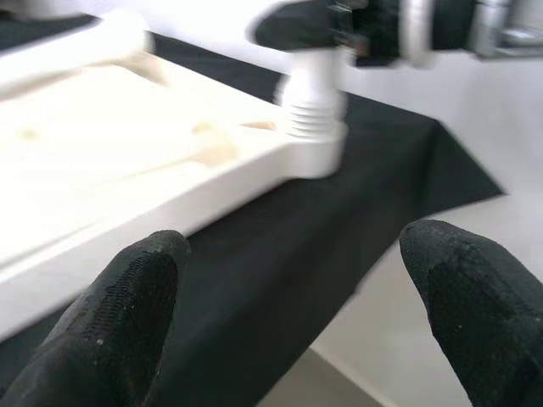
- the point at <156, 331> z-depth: 0.076 meters.
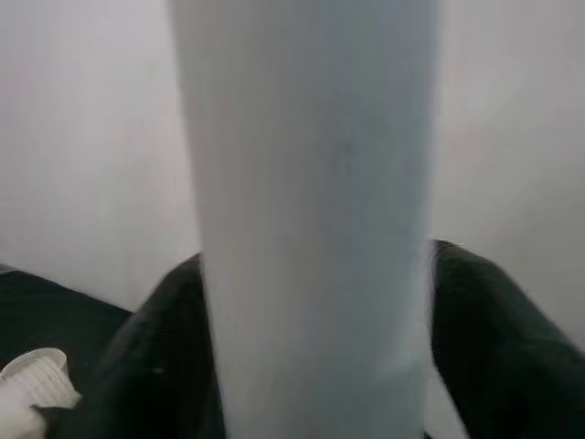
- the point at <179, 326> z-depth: 0.069 meters.
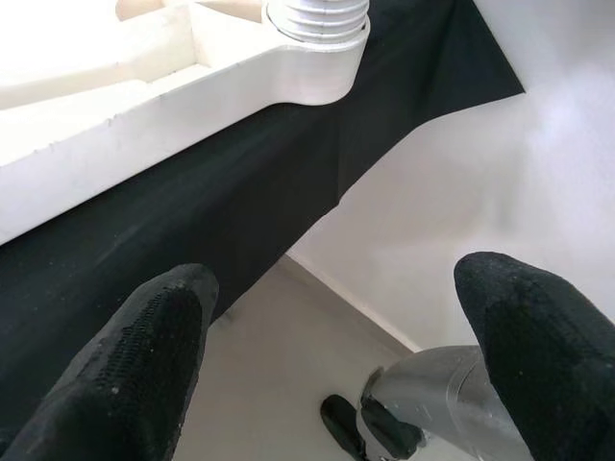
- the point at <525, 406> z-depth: 0.074 meters.
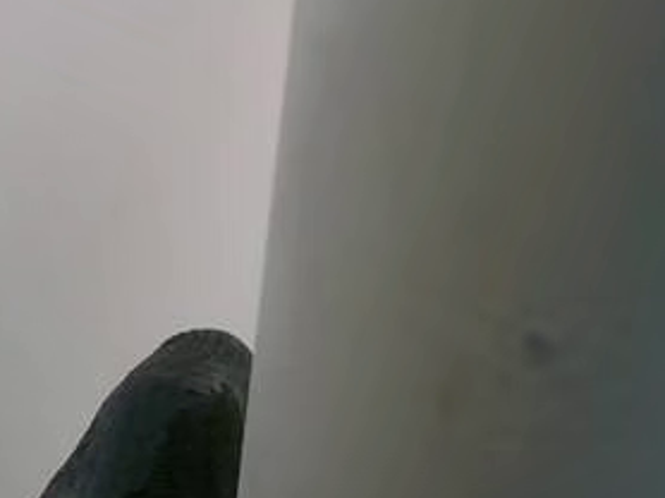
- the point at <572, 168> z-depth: 0.055 meters.
